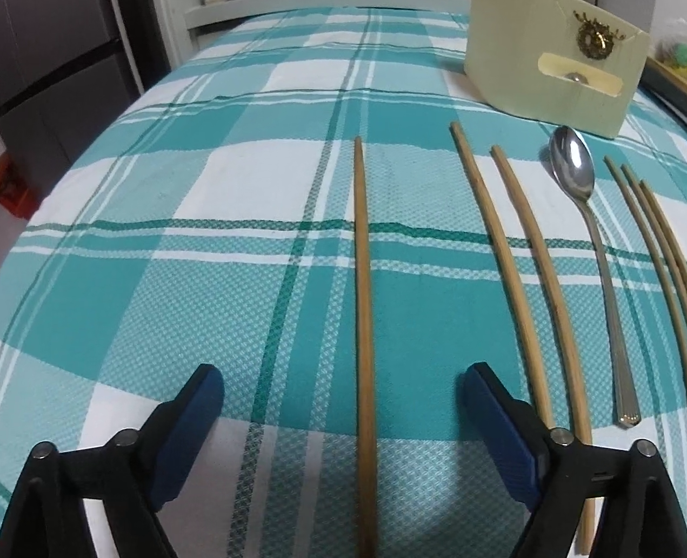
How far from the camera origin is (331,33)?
0.400 meters

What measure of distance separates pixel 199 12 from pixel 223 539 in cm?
89.5

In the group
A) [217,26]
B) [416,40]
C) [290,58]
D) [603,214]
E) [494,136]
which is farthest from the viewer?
[217,26]

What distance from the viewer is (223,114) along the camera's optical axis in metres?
0.245

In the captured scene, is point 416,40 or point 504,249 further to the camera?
point 416,40

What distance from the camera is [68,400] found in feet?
0.349

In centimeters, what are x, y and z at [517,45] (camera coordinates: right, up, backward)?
(13.6, 18.3, -18.7)

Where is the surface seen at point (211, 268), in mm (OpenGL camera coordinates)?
(-62, 5, -149)

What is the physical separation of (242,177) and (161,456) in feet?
0.535

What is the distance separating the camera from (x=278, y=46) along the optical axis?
0.371 meters

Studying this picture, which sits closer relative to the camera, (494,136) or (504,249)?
(504,249)

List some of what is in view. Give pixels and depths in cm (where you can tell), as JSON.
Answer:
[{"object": "teal checked tablecloth", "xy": [215, 255], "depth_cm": 15.3}, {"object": "fridge", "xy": [19, 28]}, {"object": "cream utensil holder", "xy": [553, 56], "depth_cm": 18.3}, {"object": "metal spoon", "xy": [573, 173], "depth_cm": 16.9}]

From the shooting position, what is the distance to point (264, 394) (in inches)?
4.45

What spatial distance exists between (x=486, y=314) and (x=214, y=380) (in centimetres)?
10.8

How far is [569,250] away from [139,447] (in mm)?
196

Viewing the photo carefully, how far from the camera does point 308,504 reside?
9.0cm

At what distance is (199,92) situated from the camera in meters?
0.286

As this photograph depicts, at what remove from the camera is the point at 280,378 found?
11.7cm
